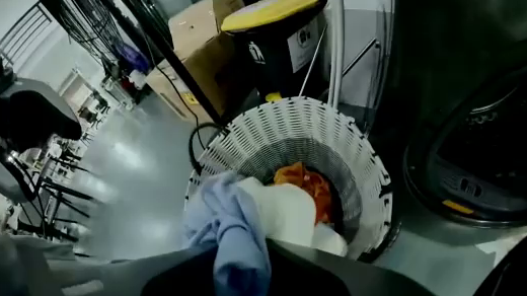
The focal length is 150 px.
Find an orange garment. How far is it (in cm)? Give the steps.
Position in the image: (295, 174)
Edge pixels: (284, 167), (330, 211)
Size in the image = √((330 - 284)² + (211 - 167)²) = 64 px
Actual size ≈ 20.9 cm
Depth = focal length × actual size / size in the image = 150 × 20.9 / 64 = 49.0 cm
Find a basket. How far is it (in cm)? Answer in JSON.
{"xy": [281, 133], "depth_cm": 44.2}
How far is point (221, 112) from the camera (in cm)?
96.2
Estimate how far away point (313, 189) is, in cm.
48.6
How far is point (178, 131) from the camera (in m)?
1.128
